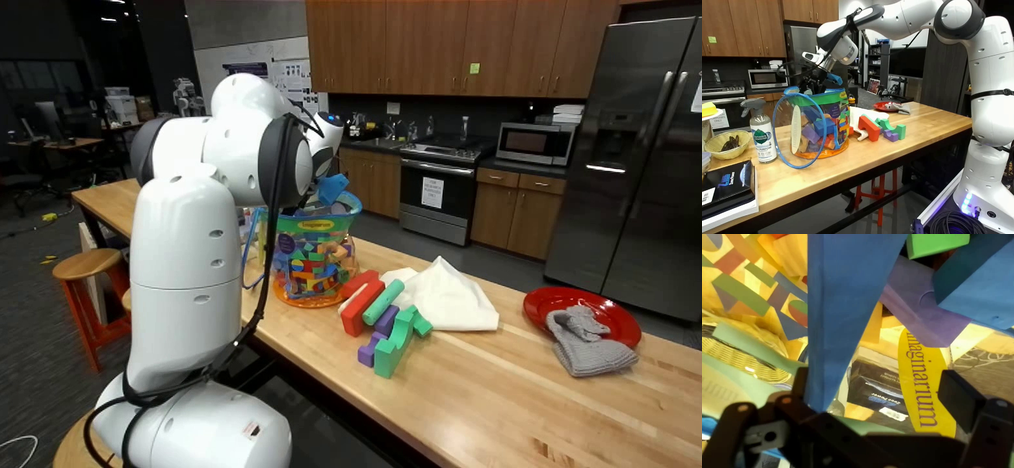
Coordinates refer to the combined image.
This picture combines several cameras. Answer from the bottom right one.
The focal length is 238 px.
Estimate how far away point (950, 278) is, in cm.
19.1
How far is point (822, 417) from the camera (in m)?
0.09
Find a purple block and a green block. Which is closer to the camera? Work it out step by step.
Purple block: pixel (915, 305), depth ≈ 22.1 cm
Green block: pixel (938, 244), depth ≈ 16.7 cm
Compare the depths: 16.7 < 22.1
Answer: green block
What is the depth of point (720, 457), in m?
0.08
